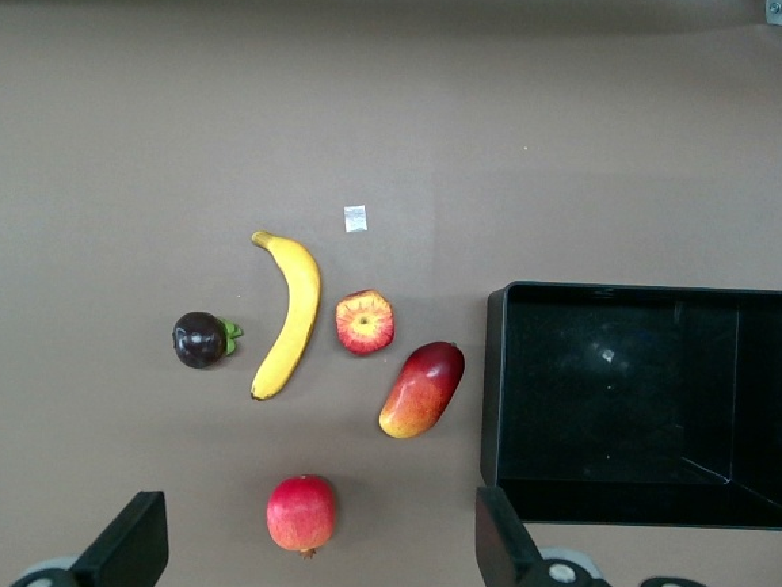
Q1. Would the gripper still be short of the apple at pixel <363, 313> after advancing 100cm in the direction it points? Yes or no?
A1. no

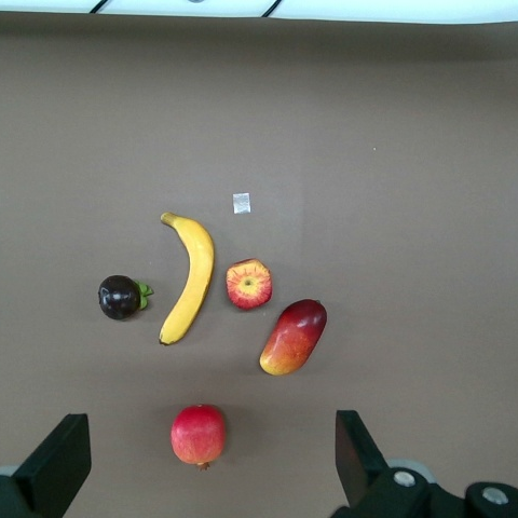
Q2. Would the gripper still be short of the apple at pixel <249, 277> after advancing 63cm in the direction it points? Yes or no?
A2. no

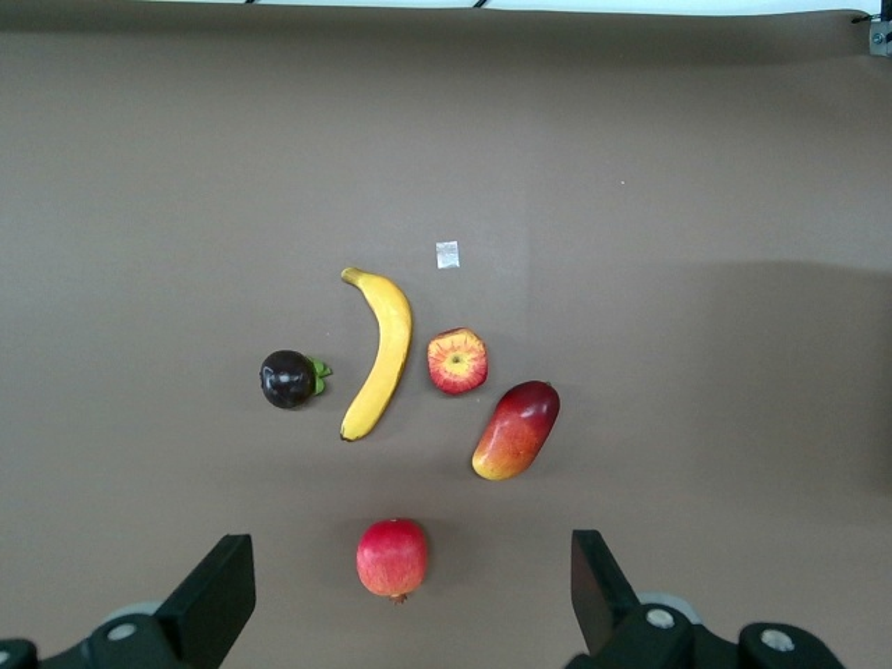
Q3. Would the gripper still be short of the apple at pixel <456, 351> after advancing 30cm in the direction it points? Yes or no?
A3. yes

